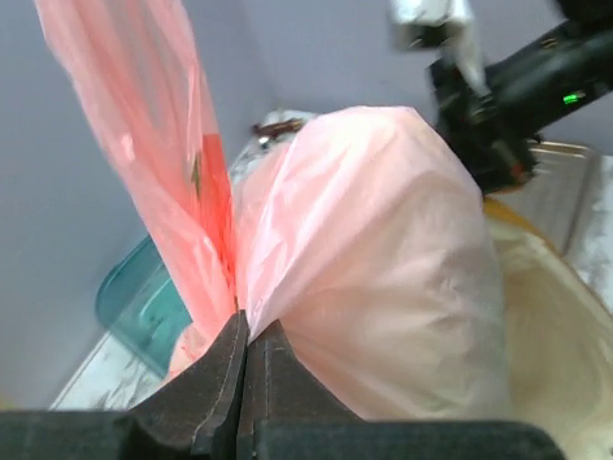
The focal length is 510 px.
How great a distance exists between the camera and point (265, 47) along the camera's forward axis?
3.397ft

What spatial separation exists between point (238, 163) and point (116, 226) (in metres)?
0.308

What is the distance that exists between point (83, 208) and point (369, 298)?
0.710m

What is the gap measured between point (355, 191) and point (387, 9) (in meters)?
0.774

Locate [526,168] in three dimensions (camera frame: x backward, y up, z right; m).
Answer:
(-0.382, 0.044, 0.160)

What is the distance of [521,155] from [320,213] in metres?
0.268

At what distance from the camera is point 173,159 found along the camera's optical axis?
0.168 meters

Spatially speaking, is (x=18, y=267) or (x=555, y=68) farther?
(x=18, y=267)

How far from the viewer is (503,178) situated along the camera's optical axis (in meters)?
0.396

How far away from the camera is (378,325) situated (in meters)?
0.164

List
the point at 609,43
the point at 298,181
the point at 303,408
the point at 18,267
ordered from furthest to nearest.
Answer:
the point at 18,267, the point at 609,43, the point at 298,181, the point at 303,408

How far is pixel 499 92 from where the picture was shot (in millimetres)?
356

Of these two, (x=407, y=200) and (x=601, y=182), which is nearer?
(x=407, y=200)

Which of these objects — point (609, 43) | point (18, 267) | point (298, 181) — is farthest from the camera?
point (18, 267)

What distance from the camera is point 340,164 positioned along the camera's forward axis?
0.549 feet

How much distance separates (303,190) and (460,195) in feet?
0.203

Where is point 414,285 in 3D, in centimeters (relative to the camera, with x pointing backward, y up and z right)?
(-16.8, -1.8, 3.5)

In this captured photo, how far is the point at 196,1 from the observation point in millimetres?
878

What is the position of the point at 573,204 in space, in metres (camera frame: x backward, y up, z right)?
(-0.779, 0.037, 0.396)

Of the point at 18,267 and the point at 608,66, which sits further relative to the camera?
the point at 18,267

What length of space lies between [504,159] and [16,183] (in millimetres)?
613

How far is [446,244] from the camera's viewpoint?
0.579ft

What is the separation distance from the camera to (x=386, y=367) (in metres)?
0.164
